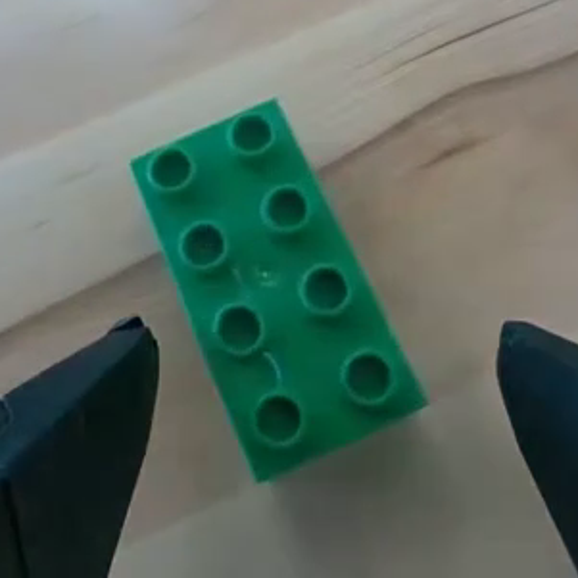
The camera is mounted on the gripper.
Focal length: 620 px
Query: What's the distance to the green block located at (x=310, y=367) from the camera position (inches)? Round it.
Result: about 4 inches
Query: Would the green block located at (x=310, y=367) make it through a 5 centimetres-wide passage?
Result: yes
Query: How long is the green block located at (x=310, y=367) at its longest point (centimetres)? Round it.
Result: about 6 centimetres
